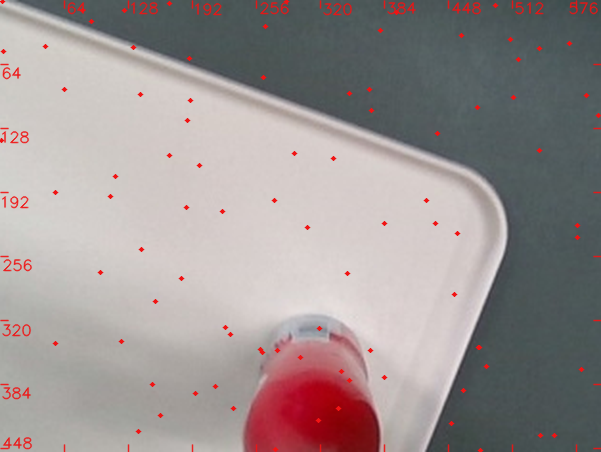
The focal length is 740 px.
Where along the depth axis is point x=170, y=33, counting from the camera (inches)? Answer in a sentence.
The estimated depth of point x=170, y=33 from the camera is 14.2 in.
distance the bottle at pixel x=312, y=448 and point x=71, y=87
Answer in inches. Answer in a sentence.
Going straight from the bottle at pixel x=312, y=448 to point x=71, y=87 covers 8.8 in.
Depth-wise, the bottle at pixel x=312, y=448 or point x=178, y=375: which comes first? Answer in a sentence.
The bottle at pixel x=312, y=448 and point x=178, y=375 differ in depth, and the closer of them is the bottle at pixel x=312, y=448.
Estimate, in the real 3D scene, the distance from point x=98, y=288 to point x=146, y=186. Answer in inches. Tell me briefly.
Between point x=98, y=288 and point x=146, y=186, the distance is 2.2 in.
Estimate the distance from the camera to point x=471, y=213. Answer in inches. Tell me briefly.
Point x=471, y=213 appears at a camera distance of 14.5 in.
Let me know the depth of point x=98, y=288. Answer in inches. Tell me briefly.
In camera coordinates, point x=98, y=288 has a depth of 14.5 in.
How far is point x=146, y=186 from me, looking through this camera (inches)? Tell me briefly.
The camera is separated from point x=146, y=186 by 14.4 in.
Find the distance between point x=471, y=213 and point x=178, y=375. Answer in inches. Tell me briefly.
The straight-line distance between point x=471, y=213 and point x=178, y=375 is 6.6 in.
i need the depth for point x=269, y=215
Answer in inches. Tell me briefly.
The range from the camera to point x=269, y=215 is 14.5 in.
